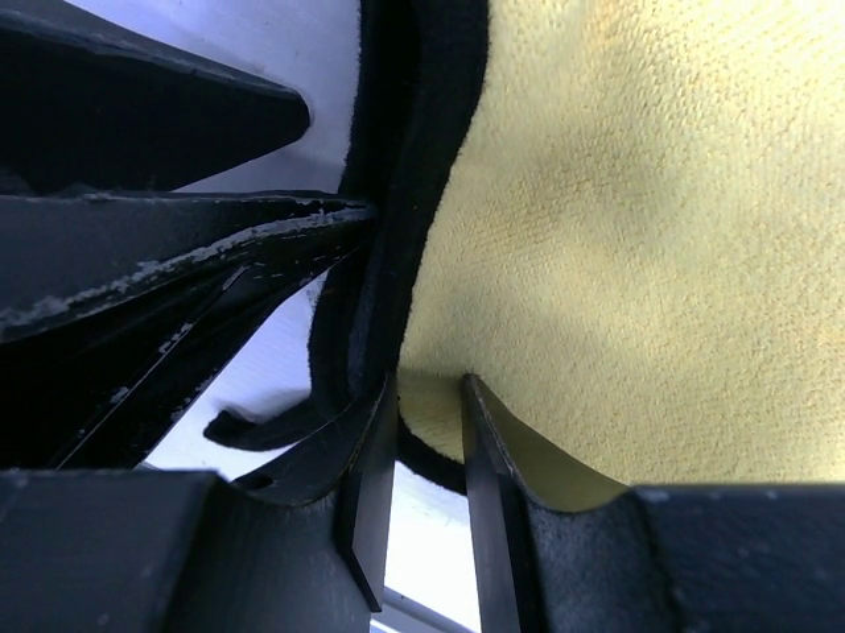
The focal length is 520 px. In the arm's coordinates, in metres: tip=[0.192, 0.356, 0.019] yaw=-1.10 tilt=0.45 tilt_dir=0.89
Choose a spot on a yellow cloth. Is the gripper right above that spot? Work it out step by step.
Yellow cloth: at (631, 269)
Going straight down, the gripper lands at: (429, 384)
Offset right in the picture: about 0.049 m
Offset up in the picture: about 0.040 m
Picture right, in the arm's axes = (cos(yaw), sin(yaw)) = (cos(-1.10), sin(-1.10)) = (0.454, -0.891)
Picture up, in the arm's axes = (-sin(yaw), cos(yaw)) = (0.891, 0.454)
Move = offset right * picture right + offset up * picture up = 0.049 * (0.454, -0.891) + 0.040 * (0.891, 0.454) = (0.058, -0.025) m
Goal = tip + move = (0.192, 0.356) + (0.058, -0.025) = (0.250, 0.331) m
Length of the move = sqrt(0.058^2 + (-0.025)^2) = 0.063 m
Lined up (within 0.02 m)? 0.063 >= 0.02, so no
